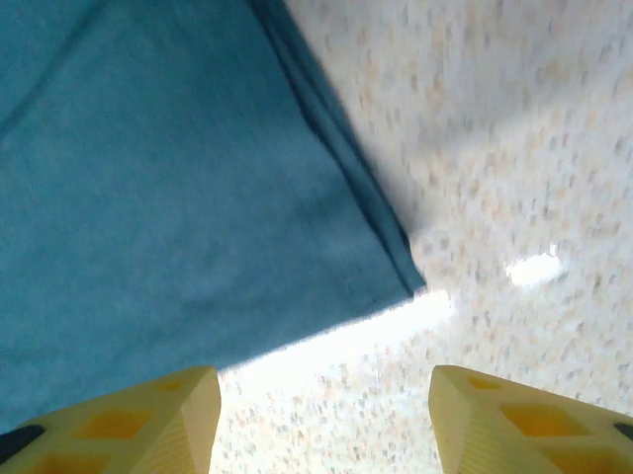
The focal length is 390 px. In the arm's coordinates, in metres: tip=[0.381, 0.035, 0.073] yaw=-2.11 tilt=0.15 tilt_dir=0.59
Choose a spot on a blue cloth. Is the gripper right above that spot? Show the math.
Blue cloth: at (196, 216)
Going straight down, the gripper lands at: (344, 270)
Error right in the picture ~ -0.058 m
Error up in the picture ~ 0.020 m
Picture right, in the arm's axes = (cos(yaw), sin(yaw)) = (cos(-2.11), sin(-2.11)) = (-0.513, -0.858)
Picture up, in the arm's axes = (-sin(yaw), cos(yaw)) = (0.858, -0.513)
Move = error right * picture right + error up * picture up = -0.058 * (-0.513, -0.858) + 0.020 * (0.858, -0.513) = (0.047, 0.040) m
New position = tip + move = (0.381, 0.035) + (0.047, 0.040) = (0.428, 0.075) m
Length of the move = sqrt(0.047**2 + 0.040**2) = 0.062 m
Lined up (within 0.02 m)? 0.062 >= 0.02, so no
